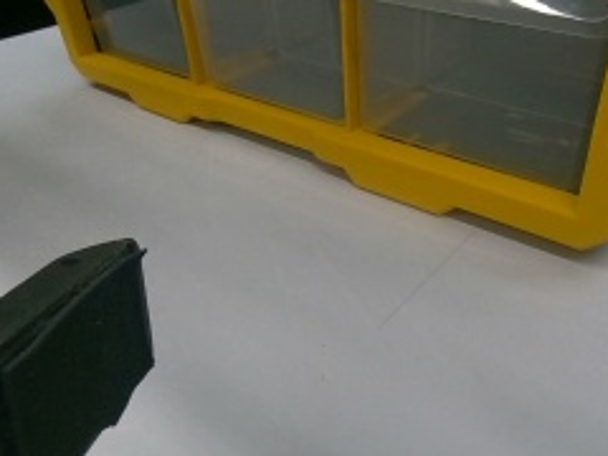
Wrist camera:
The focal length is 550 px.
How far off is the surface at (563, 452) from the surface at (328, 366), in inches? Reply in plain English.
In the real scene, the surface at (328, 366) and the surface at (563, 452) are separated by 3 in, point to point.
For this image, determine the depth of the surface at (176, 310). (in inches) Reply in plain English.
The surface at (176, 310) sits 9 in from the camera.
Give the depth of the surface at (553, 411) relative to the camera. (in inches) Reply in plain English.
The picture puts the surface at (553, 411) at a depth of 6 in.
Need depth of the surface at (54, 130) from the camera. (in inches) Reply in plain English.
In this image, the depth of the surface at (54, 130) is roughly 15 in.
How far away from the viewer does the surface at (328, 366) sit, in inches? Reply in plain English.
In this image, the depth of the surface at (328, 366) is roughly 7 in.
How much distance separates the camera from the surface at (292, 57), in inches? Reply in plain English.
The camera is separated from the surface at (292, 57) by 11 in.
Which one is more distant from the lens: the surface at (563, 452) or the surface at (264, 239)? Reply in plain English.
Looking at the surface at (563, 452) and the surface at (264, 239), the one further back is the surface at (264, 239).
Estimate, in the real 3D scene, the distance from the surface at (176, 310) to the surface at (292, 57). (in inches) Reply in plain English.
Measured point to point, the surface at (176, 310) and the surface at (292, 57) are 6 in apart.
